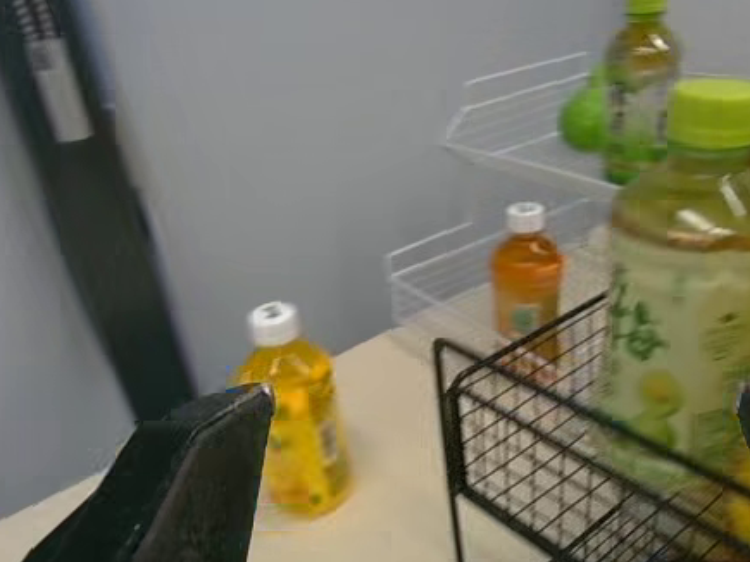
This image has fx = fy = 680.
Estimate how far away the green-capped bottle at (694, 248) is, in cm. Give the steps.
True size ≈ 12.8 cm
Endpoints: (652, 438), (732, 79)
Size in pixels = √((732 - 652)² + (438 - 79)²) = 368 px
Depth = focal length × true size / size in pixels = 680 × 12.8 / 368 = 23.7 cm
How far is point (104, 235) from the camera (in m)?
0.612
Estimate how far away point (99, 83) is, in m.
0.570
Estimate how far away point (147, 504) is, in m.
0.065
